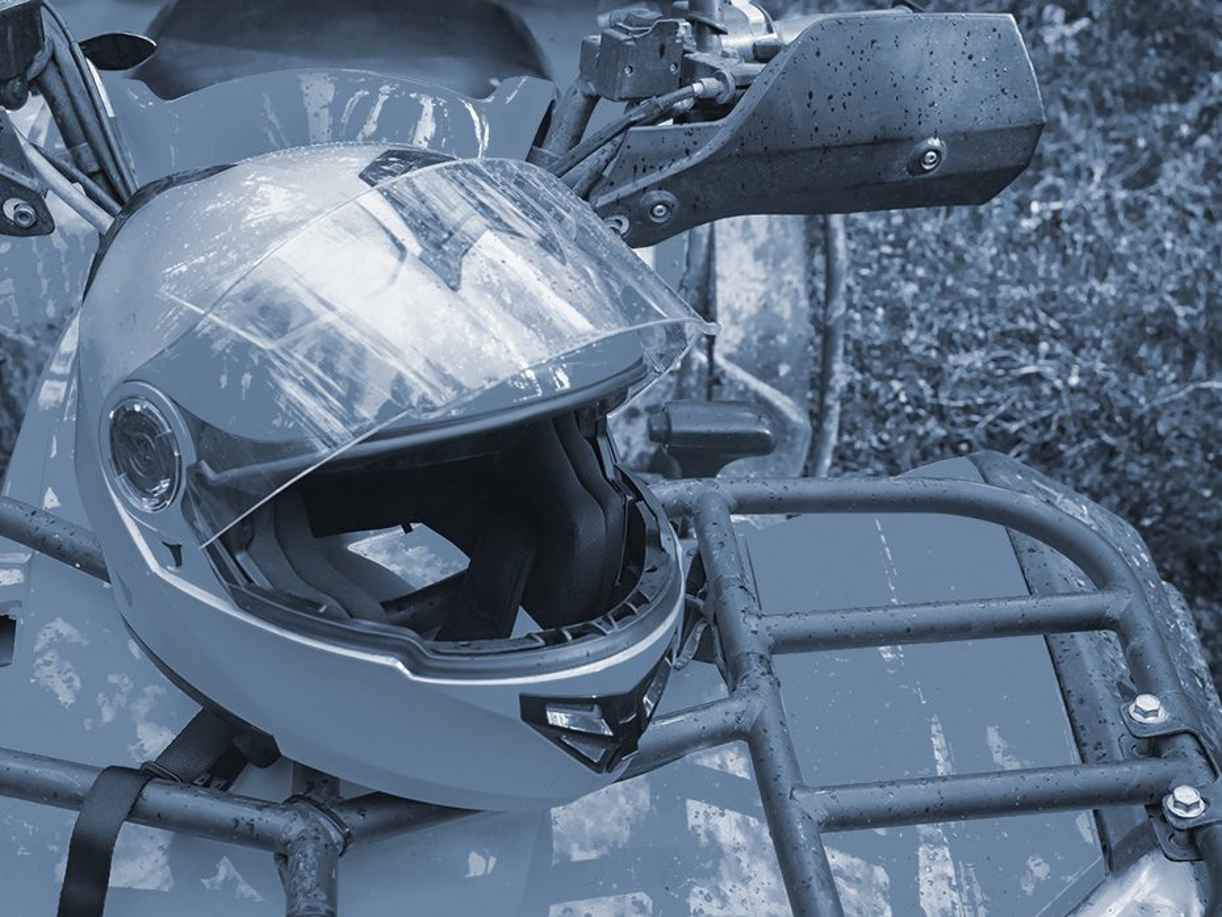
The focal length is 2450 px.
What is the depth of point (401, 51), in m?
1.483
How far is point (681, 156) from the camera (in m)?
1.131
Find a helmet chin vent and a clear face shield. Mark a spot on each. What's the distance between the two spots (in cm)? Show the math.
Helmet chin vent: at (598, 721), depth ≈ 101.7 cm
Clear face shield: at (388, 327), depth ≈ 97.5 cm
Gap in the image plane ≈ 18.1 cm
Depth gap = 101.7 - 97.5 = 4.2 cm
Total distance = √(gap in the image plane² + depth gap²) = √(18.1² + 4.2²) = 18.6 cm
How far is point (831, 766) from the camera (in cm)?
114.6
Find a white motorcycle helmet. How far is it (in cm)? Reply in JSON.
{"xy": [386, 465], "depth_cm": 103.2}
